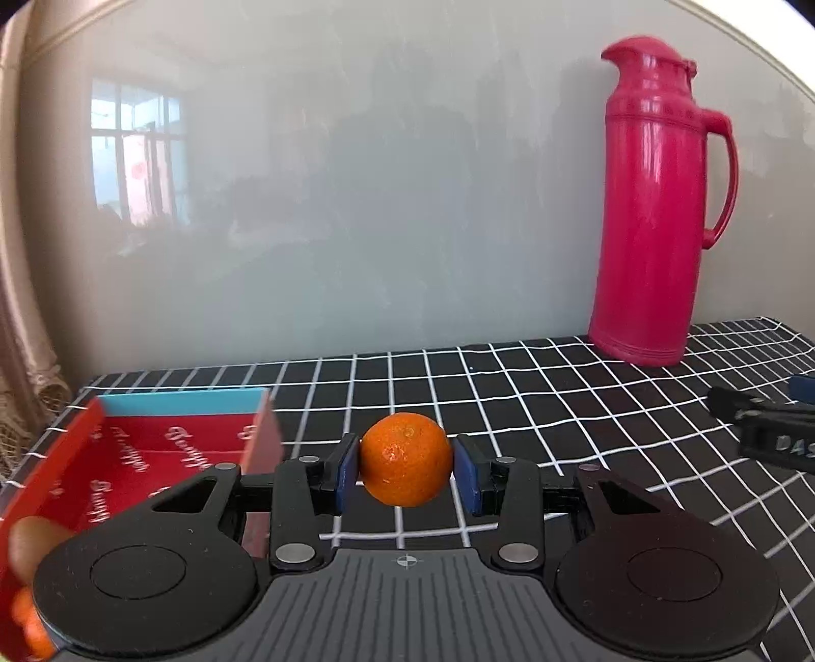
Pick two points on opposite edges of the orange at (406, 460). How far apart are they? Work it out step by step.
True size ~ 3.4 cm
Endpoints: (406, 412), (406, 506)
Apparent size = 506 - 412 = 94 px
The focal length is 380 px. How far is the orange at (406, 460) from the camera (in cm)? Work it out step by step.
Depth = focal length * true size / apparent size = 380 * 3.4 / 94 = 13.7 cm
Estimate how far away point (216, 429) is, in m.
0.264
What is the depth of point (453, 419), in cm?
31.4
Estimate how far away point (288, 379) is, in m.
0.381
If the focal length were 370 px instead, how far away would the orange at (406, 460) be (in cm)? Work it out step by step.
Depth = focal length * true size / apparent size = 370 * 3.4 / 94 = 13.4 cm
